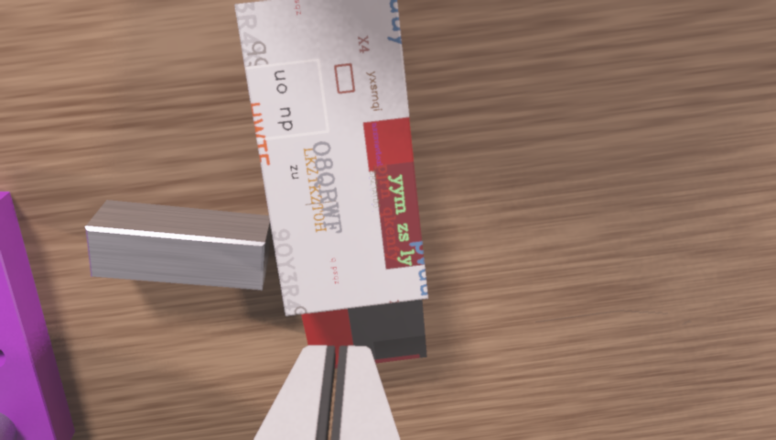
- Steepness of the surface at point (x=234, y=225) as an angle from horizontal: 90°
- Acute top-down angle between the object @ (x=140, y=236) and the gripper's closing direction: 8°
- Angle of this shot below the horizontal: 61°
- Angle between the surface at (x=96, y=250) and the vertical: 90°
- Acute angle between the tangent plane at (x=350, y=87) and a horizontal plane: 16°
